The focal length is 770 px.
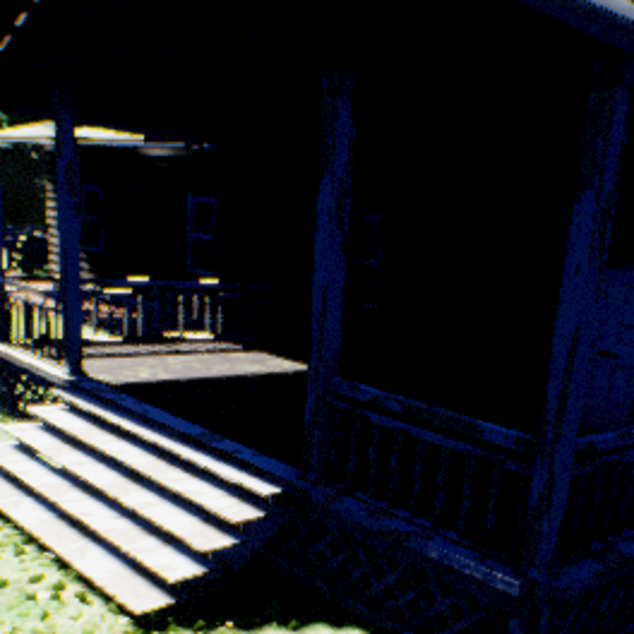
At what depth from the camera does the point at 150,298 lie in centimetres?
1950

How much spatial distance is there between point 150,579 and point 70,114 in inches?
238

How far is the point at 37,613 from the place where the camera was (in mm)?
6525

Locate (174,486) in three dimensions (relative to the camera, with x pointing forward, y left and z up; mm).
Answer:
(7575, 1339, -1688)

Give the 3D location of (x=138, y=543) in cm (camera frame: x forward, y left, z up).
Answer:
(713, 160, -212)

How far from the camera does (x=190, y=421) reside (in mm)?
9220

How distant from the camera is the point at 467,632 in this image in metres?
6.32

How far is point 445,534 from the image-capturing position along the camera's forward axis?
5.77 m

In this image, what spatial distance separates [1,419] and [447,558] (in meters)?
8.79

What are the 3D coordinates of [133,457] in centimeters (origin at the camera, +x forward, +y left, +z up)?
(841, 188, -155)

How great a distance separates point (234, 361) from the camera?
522 inches

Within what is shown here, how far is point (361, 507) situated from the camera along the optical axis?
640 centimetres

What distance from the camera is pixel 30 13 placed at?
1090 centimetres

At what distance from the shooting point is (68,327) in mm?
10731
